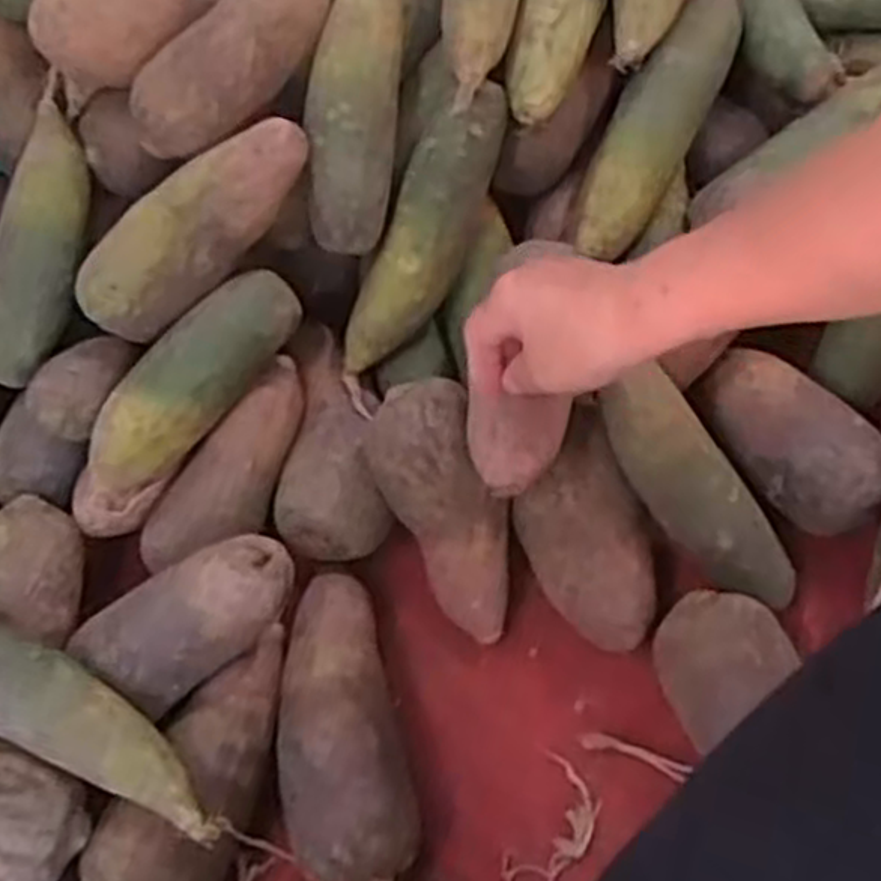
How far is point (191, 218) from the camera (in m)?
0.64
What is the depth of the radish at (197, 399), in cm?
67.3
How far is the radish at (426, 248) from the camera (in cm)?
70.5
